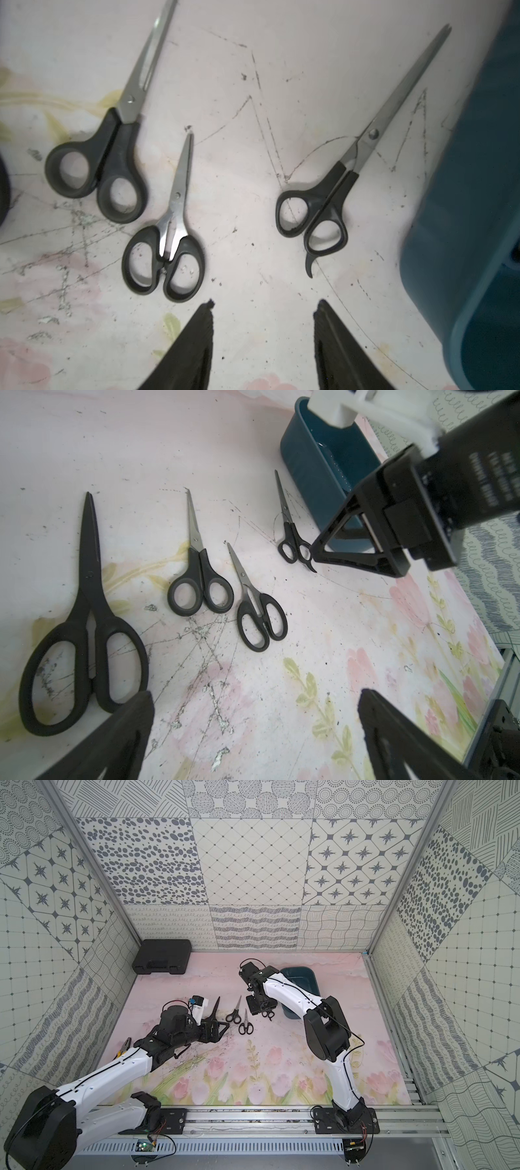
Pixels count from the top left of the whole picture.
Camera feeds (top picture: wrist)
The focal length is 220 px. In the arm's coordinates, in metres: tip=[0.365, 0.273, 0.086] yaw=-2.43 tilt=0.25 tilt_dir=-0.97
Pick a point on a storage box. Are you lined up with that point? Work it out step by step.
Storage box: at (496, 165)
Going straight down, the gripper lands at: (260, 240)
Offset right in the picture ≈ 0.108 m
Offset up in the picture ≈ 0.058 m
Picture right, in the arm's axes = (cos(yaw), sin(yaw)) = (cos(-2.43), sin(-2.43)) = (-0.757, -0.653)
Picture up, in the arm's axes = (-sin(yaw), cos(yaw)) = (0.653, -0.757)
Move = offset right · picture right + offset up · picture up = 0.108 · (-0.757, -0.653) + 0.058 · (0.653, -0.757) = (-0.044, -0.114) m
Target = tip + move = (0.365, 0.273) + (-0.044, -0.114) = (0.321, 0.159) m
Length of the move = √((-0.044)² + (-0.114)²) = 0.122 m
Lined up (within 0.02 m)? 0.122 ≥ 0.02, so no
